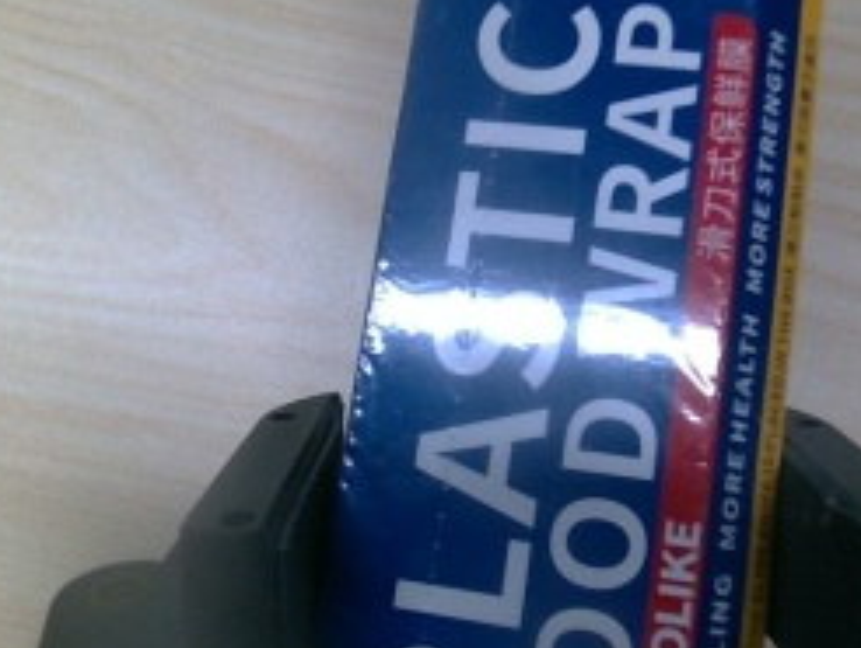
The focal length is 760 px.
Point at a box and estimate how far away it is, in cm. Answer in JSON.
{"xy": [544, 611], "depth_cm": 7.5}
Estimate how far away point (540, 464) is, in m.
0.077
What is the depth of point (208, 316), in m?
0.138
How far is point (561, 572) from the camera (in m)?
0.075
